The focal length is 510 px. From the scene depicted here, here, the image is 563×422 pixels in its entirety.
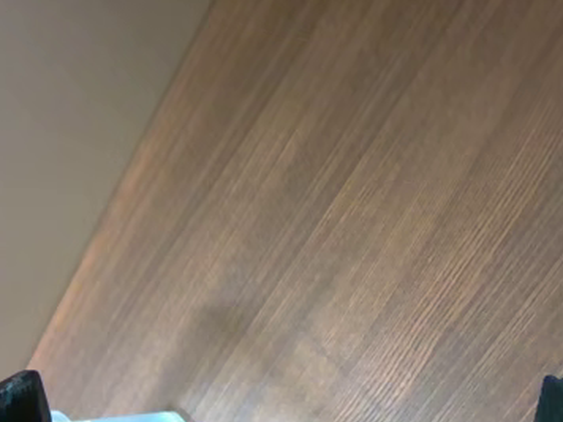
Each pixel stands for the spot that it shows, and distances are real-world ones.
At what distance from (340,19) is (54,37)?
265mm

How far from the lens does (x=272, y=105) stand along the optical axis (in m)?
0.499

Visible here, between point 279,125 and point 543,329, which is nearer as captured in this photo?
point 543,329

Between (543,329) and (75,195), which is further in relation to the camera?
(75,195)

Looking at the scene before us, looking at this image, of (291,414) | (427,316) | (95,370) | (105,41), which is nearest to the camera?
(427,316)

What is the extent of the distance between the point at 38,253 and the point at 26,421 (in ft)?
1.768

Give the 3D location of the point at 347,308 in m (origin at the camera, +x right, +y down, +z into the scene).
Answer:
(0.056, 0.082, 0.428)

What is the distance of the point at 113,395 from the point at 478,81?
1.558 ft

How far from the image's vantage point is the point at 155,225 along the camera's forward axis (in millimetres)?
557

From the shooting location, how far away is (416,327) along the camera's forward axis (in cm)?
39.5

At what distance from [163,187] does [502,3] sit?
1.212ft

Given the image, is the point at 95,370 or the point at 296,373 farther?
the point at 95,370

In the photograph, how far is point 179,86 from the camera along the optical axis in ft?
1.867

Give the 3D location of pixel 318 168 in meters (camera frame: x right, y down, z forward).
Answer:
(0.034, -0.038, 0.462)

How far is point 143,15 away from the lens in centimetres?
52.3

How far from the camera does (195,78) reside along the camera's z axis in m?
0.558

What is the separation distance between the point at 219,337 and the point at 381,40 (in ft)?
1.024

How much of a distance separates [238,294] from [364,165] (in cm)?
17.0

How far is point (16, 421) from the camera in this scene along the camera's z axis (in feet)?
0.282

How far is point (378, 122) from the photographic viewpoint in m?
0.438

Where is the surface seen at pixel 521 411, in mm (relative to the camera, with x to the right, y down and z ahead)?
(167, 140, 349)

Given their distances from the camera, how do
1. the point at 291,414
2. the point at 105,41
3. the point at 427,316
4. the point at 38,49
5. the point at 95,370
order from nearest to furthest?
1. the point at 427,316
2. the point at 291,414
3. the point at 38,49
4. the point at 105,41
5. the point at 95,370

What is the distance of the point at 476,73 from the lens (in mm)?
400
